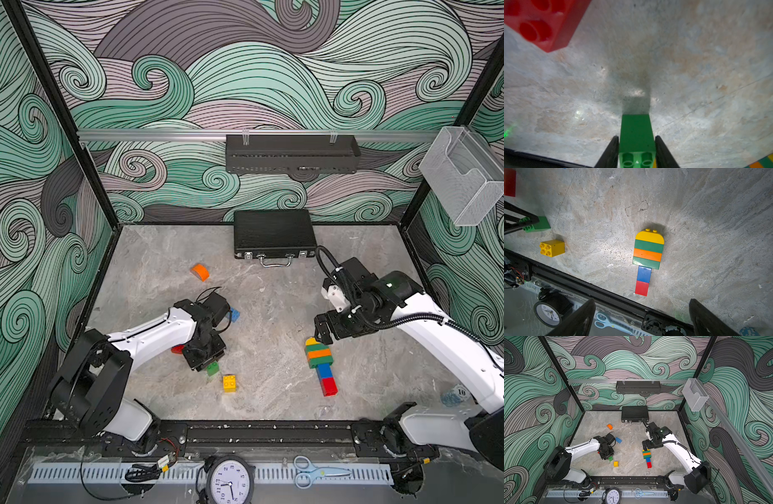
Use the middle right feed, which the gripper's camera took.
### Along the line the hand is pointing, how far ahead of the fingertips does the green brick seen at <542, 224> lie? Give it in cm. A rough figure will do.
19

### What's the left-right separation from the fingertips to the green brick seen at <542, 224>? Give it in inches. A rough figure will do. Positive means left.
+11

